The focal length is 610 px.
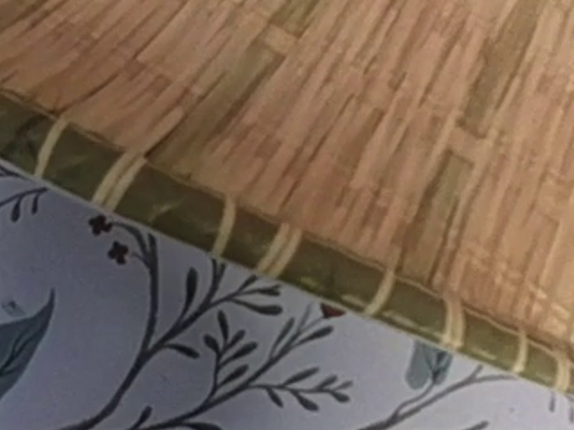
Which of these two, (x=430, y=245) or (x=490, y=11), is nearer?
(x=430, y=245)

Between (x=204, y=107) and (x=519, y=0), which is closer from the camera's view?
(x=204, y=107)

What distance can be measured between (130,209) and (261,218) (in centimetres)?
2.1

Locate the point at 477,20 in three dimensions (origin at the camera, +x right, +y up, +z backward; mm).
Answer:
(45, 45, -134)

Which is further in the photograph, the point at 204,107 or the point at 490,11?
the point at 490,11

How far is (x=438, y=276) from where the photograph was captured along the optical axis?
106 mm

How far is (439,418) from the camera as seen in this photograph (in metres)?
0.133

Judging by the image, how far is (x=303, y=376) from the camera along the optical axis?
0.126 metres

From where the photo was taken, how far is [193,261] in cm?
12.3

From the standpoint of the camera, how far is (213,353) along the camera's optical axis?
121 mm

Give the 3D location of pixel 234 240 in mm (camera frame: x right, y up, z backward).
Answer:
(-8, -4, -90)

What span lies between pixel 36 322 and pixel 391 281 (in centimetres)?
6.8

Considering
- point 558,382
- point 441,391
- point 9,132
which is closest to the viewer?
point 9,132

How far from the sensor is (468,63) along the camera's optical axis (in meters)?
0.130

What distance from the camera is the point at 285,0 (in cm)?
12.8

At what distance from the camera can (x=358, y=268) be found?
97 mm

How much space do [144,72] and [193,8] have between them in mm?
22

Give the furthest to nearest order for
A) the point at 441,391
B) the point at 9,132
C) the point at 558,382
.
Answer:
the point at 441,391 > the point at 558,382 > the point at 9,132

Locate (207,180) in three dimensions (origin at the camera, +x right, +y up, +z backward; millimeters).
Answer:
(-13, 5, -97)

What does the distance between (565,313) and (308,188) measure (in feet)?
0.191

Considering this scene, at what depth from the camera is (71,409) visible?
111mm

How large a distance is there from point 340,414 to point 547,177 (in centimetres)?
6.7

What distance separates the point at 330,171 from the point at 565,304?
0.180 feet
